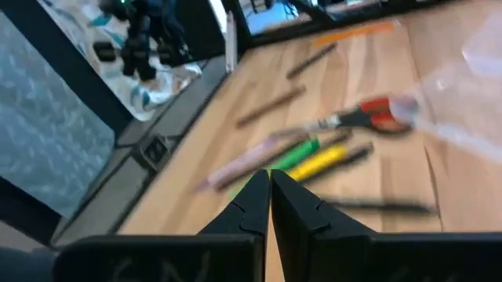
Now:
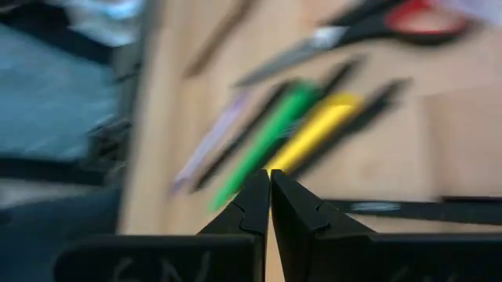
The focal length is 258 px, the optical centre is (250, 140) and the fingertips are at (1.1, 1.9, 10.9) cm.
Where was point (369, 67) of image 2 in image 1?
[352, 139]
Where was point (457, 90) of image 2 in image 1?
[400, 157]
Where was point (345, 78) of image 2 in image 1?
[338, 142]
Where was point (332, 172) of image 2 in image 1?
[323, 186]
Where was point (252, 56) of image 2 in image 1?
[281, 123]
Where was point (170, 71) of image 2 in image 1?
[221, 121]
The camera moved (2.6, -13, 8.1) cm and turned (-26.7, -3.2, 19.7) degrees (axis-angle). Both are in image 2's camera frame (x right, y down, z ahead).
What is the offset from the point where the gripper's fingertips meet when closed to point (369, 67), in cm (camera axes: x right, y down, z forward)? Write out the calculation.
In image 1: (352, 139)
Lens distortion: small
Corrected for the turn = (352, 139) rotated by (26.7, 3.2, -19.7) degrees = (356, -37)
Parallax in y = -37 − 67 = -104 px
Pixels from centre = -37 − 140 = -177 px
Depth = (focal length × move down − pixels from centre × move ahead) ÷ parallax = (258 × (-13) − (-177) × 8.1) ÷ (-104) = (-3354 − (-1433.7)) ÷ (-104) = -1920.3 ÷ (-104) = 18.5 cm
Right of the camera ≈ 8.7 cm
Down from the camera ≈ -5.3 cm
From the fingertips = (right, down, depth) − fingertips = (8.7, -5.3, 18.5) − (1.1, 1.9, 10.9) = (7.6, -7.2, 7.6) cm
Between the fingers? no
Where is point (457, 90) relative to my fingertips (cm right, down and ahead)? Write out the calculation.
In image 1: (400, 157)
Lens distortion: small
Corrected for the turn = (400, 157) rotated by (26.7, 3.2, -19.7) degrees = (416, -36)
Parallax in y = -36 − 90 = -126 px
Pixels from centre = -36 − 140 = -176 px
Depth = (focal length × move down − pixels from centre × move ahead) ÷ parallax = (258 × (-13) − (-176) × 8.1) ÷ (-126) = (-3354 − (-1425.6)) ÷ (-126) = -1928.4 ÷ (-126) = 15.3 cm
Right of the camera ≈ 12.5 cm
Down from the camera ≈ -3.0 cm
From the fingertips = (right, down, depth) − fingertips = (12.5, -3.0, 15.3) − (1.1, 1.9, 10.9) = (11.4, -4.9, 4.4) cm
Between the fingers? no
